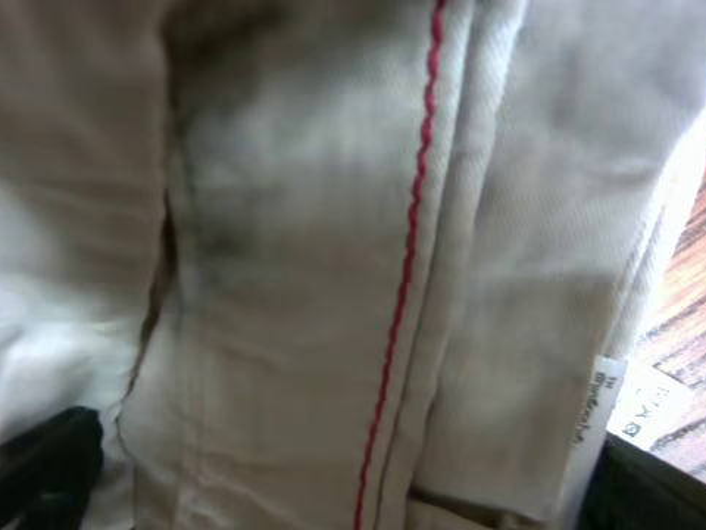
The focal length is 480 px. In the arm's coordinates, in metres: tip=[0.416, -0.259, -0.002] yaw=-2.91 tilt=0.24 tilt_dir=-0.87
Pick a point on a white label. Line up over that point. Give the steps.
White label: pixel (656, 396)
Going straight down, the gripper lands at: (325, 435)
Gap right in the image ≈ 0.064 m
Gap up in the image ≈ 0.010 m
Image right, in the arm's axes = (cos(yaw), sin(yaw)) = (cos(-2.91), sin(-2.91)) = (-0.973, -0.230)
Image up, in the arm's axes = (-sin(yaw), cos(yaw)) = (0.230, -0.973)
Move = gap right * image right + gap up * image up = 0.064 * (-0.973, -0.230) + 0.010 * (0.230, -0.973) = (-0.060, -0.024) m
Target = tip + move = (0.416, -0.259) + (-0.060, -0.024) = (0.356, -0.283) m
Length of the move = sqrt((-0.060)^2 + (-0.024)^2) = 0.065 m
Lined up already (within 0.02 m)? 0.065 >= 0.02, so no
